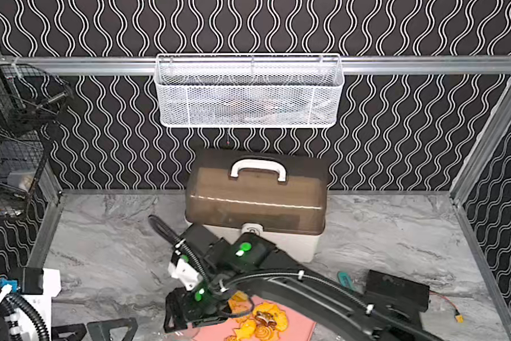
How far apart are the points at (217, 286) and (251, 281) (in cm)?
5.2
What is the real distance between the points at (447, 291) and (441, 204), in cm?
30.0
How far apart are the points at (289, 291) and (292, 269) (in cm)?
3.1
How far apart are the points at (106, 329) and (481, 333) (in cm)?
86.0
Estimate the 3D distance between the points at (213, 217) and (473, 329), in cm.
65.5
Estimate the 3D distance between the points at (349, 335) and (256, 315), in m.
0.422
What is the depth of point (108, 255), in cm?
110.1
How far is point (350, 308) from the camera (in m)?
0.535
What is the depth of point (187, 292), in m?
0.728
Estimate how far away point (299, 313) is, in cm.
57.3
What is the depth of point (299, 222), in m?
1.027
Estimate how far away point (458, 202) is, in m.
1.264
